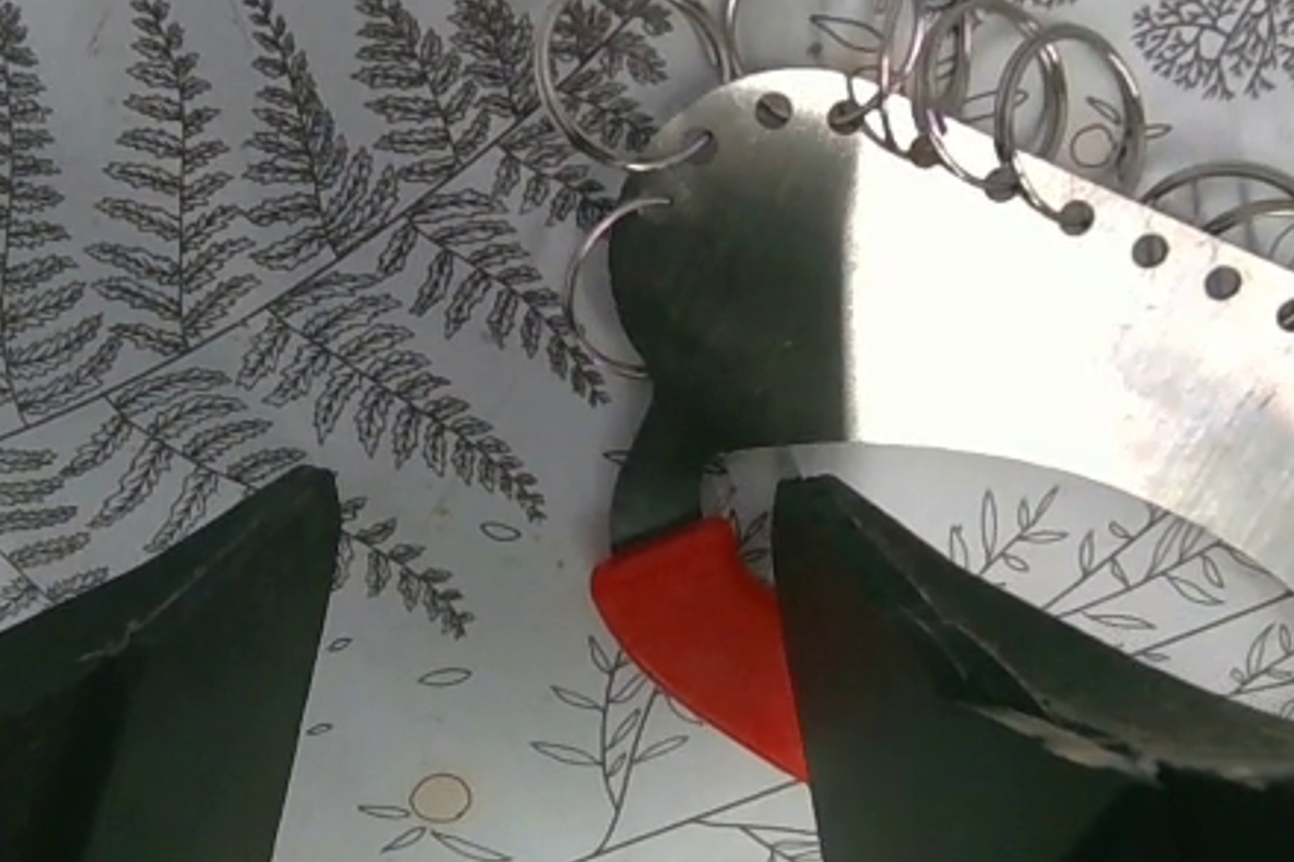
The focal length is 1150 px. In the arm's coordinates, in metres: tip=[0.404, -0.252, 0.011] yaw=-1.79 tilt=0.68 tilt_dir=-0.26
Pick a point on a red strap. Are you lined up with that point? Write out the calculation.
Red strap: at (677, 598)
Spot straight below the gripper: (548, 494)
Error right in the picture ~ 0.017 m
Error up in the picture ~ -0.014 m
Picture right, in the arm's axes = (cos(yaw), sin(yaw)) = (cos(-1.79), sin(-1.79)) = (-0.217, -0.976)
Picture up, in the arm's axes = (-sin(yaw), cos(yaw)) = (0.976, -0.217)
Move = error right * picture right + error up * picture up = 0.017 * (-0.217, -0.976) + (-0.014) * (0.976, -0.217) = (-0.017, -0.014) m
Goal = tip + move = (0.404, -0.252) + (-0.017, -0.014) = (0.387, -0.266) m
Length of the move = sqrt((-0.017)**2 + (-0.014)**2) = 0.022 m
Lined up (within 0.02 m)? 0.022 >= 0.02, so no
